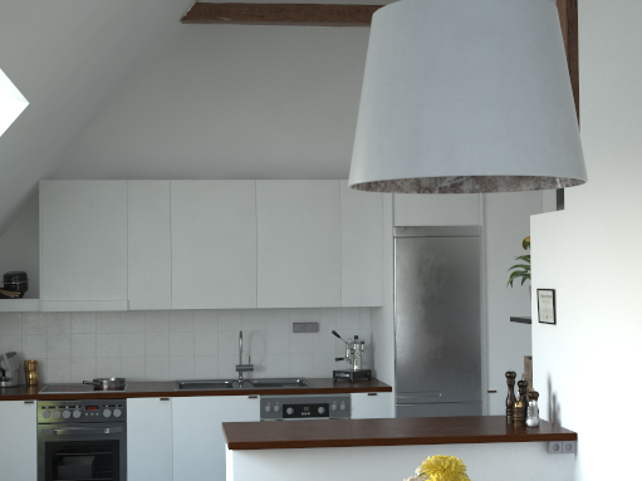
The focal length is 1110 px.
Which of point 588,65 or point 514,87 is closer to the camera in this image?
point 514,87

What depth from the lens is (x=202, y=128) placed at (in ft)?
27.1

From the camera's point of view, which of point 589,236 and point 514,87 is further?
point 589,236

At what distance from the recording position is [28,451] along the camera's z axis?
24.0 feet

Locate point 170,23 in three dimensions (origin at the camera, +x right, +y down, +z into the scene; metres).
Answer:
(-1.03, -1.49, 7.61)

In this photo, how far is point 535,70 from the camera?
3045mm

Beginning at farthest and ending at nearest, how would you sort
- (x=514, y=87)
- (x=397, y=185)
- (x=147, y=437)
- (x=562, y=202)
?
1. (x=147, y=437)
2. (x=562, y=202)
3. (x=397, y=185)
4. (x=514, y=87)

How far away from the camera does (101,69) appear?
669 centimetres

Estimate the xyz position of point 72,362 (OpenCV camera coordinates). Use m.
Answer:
(-1.82, 0.89, 8.09)

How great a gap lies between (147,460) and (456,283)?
2.41 m

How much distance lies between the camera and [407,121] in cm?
304

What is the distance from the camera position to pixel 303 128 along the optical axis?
837cm

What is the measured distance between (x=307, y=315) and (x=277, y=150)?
4.14ft

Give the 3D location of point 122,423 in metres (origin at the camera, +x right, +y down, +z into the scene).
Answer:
(-1.32, 1.22, 7.39)

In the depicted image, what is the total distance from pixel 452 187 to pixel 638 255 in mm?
1392

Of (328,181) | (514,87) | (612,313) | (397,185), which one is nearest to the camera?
(514,87)

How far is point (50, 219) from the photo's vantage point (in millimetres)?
7650

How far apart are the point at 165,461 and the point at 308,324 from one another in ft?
5.08

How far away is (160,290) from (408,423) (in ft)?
8.53

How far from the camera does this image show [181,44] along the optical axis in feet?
27.1

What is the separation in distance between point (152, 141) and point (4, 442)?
2416 mm

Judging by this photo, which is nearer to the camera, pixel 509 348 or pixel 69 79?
pixel 69 79

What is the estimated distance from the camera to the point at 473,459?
5366mm
